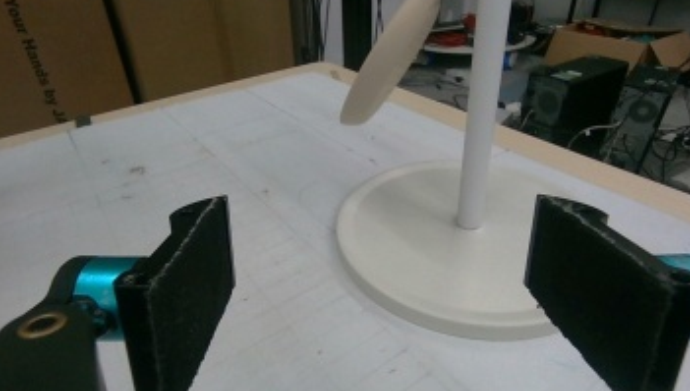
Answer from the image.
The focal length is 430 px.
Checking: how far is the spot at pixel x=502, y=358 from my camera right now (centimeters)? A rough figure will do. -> 24 centimeters
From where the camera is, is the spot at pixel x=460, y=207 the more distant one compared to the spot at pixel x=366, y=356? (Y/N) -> Y
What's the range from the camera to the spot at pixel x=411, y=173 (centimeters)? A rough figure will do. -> 41 centimeters
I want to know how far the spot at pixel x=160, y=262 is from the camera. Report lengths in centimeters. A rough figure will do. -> 7 centimeters
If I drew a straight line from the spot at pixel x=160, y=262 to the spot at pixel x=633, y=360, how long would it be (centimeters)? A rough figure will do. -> 8 centimeters
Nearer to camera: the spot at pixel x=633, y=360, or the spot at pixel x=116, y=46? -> The spot at pixel x=633, y=360
